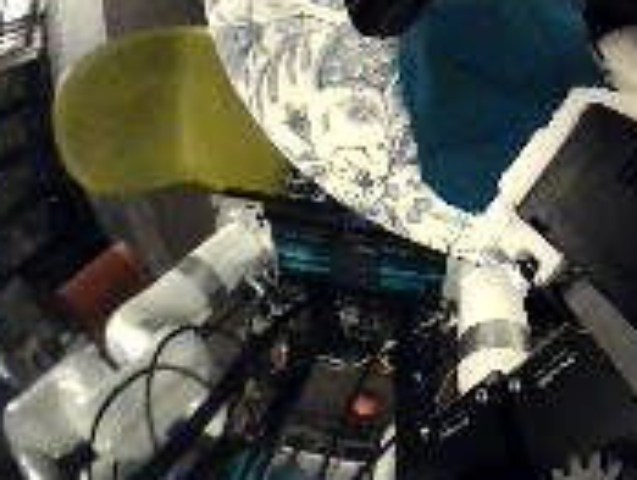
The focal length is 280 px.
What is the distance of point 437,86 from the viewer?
7.61 inches

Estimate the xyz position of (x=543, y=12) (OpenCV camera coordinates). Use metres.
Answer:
(0.138, -0.152, 0.105)

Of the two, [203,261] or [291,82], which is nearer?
[291,82]

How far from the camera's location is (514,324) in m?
0.296

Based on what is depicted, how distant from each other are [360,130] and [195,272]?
34.2 cm

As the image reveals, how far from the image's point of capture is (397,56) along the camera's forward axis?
0.749 feet

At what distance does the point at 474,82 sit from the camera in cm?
17.3

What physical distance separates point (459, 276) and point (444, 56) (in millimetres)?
345

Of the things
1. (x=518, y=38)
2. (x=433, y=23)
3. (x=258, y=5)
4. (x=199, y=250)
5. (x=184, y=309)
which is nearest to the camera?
(x=518, y=38)

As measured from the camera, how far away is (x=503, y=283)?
355 millimetres

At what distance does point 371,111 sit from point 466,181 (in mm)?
132

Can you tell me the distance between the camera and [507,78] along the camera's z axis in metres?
0.153

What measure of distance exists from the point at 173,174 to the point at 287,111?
29.74 inches

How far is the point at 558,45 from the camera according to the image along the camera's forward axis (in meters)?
0.111

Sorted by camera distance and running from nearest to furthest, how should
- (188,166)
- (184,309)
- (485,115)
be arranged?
(485,115) → (184,309) → (188,166)

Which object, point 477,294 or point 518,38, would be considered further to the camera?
point 477,294

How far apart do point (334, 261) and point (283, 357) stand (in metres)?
0.247

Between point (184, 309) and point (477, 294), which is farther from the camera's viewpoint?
point (184, 309)

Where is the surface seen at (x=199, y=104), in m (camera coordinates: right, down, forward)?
(-0.395, -0.396, 0.820)

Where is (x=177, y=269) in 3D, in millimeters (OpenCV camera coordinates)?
(-234, 52, 464)

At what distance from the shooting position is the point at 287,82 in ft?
1.037

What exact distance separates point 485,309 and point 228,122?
829mm

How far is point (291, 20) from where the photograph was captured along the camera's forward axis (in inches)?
10.74
